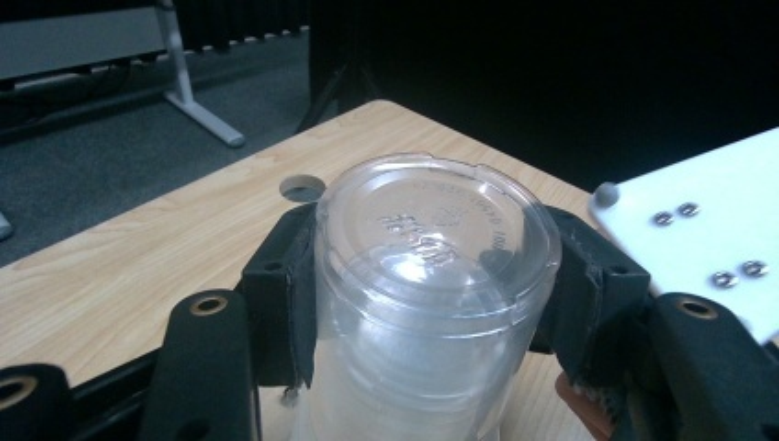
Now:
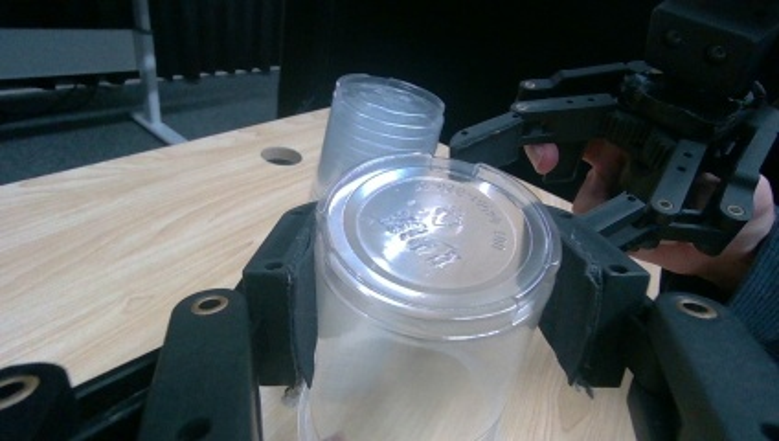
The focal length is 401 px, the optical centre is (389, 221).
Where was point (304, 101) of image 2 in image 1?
[335, 71]
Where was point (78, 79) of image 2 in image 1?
[109, 62]
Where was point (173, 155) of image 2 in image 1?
[182, 202]
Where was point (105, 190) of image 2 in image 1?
[107, 263]
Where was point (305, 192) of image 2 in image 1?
hidden
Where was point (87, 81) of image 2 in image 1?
[119, 62]
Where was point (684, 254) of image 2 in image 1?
out of view
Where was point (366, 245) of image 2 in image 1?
moved
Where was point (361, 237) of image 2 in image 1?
moved
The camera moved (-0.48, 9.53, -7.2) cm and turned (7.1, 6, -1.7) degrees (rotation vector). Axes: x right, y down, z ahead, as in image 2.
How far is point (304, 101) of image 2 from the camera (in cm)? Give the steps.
Same point in image 1: (335, 71)
Lens distortion: small
With the camera's turn undone = (335, 71) rotated by (-7.1, -6, 1.7) degrees = (298, 121)
Shift in y = 121 - 101 = 20 px
Pixels from centre = 121 - 221 = -100 px
Depth = (focal length * move down - pixels from centre * move ahead) / shift = (401 * 9.53 - (-100) * (-7.2)) / 20 = (3821.53 - 720) / 20 = 3101.53 / 20 = 155.1 cm
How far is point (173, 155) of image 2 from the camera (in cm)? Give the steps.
Same point in image 1: (182, 202)
Lens distortion: small
With the camera's turn undone = (182, 202) rotated by (-7.1, -6, 1.7) degrees = (125, 245)
Shift in y = 245 - 155 = 90 px
Pixels from centre = 245 - 221 = 24 px
Depth = (focal length * move down - pixels from centre * move ahead) / shift = (401 * 9.53 - 24 * (-7.2)) / 90 = (3821.53 - (-172.8)) / 90 = 3994.33 / 90 = 44.4 cm
